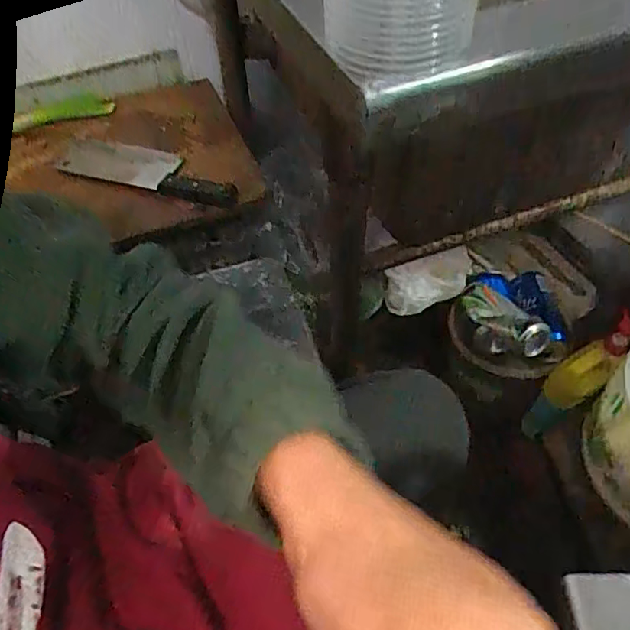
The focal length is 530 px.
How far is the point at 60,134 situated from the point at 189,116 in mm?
216

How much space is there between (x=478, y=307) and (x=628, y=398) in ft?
1.473

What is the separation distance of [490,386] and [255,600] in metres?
0.618

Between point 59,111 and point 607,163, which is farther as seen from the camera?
point 59,111

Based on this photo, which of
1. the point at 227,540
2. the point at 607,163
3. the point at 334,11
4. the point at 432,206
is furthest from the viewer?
the point at 432,206

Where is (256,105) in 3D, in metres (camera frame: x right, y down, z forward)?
(-0.091, -0.324, 0.829)

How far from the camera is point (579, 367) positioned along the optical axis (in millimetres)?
847

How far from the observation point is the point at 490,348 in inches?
35.49

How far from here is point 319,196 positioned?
0.848 m

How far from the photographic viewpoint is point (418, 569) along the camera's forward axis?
198 mm

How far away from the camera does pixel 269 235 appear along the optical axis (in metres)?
0.872

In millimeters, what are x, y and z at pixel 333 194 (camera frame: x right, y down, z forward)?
(29, -189, 841)

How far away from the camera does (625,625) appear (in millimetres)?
344

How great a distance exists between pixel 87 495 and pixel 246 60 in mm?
612

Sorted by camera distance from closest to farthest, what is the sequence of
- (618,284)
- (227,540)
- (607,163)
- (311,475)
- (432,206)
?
(311,475) → (227,540) → (607,163) → (432,206) → (618,284)

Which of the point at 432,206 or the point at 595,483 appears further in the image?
the point at 432,206

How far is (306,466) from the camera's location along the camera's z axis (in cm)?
23.3

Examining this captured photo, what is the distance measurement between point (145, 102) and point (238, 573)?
2.344 feet

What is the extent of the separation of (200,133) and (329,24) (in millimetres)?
491

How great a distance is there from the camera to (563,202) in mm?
646

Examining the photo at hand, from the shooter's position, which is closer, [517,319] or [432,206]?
[432,206]

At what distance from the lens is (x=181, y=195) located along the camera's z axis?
721 mm

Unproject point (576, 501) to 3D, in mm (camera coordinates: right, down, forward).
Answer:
(257, 183, 527)
